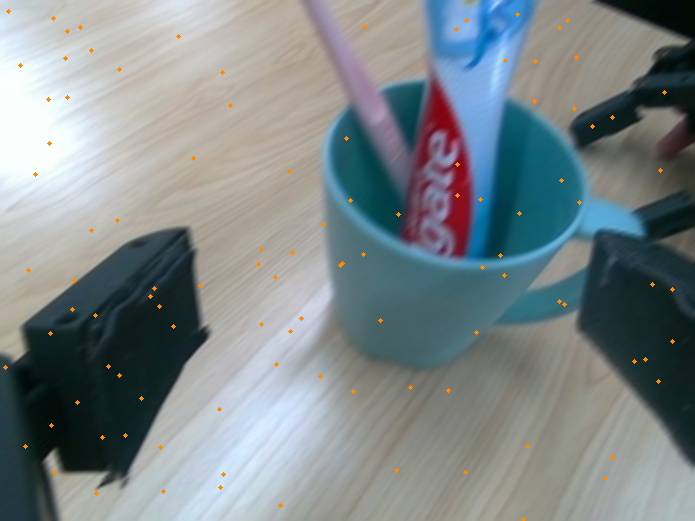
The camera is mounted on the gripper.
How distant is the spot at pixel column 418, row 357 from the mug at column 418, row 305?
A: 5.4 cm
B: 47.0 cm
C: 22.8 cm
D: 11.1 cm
A
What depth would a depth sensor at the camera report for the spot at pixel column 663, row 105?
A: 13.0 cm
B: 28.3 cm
B
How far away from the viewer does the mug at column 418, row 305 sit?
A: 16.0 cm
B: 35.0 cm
A
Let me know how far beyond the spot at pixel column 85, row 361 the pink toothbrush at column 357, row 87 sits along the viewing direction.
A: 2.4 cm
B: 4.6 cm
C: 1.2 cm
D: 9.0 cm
D
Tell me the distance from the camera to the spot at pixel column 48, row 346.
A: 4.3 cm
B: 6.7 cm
B
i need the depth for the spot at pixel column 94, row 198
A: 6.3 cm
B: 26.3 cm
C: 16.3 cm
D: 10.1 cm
B
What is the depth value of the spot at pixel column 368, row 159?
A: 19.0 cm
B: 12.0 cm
A
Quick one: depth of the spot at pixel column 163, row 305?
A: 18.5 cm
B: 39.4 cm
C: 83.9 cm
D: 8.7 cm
D
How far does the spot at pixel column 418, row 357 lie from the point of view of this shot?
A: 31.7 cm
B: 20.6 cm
B
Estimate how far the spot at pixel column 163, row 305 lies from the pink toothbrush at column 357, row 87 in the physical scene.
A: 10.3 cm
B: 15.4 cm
A
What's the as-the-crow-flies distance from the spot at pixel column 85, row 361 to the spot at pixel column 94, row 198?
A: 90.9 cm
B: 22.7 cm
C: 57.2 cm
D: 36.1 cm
B
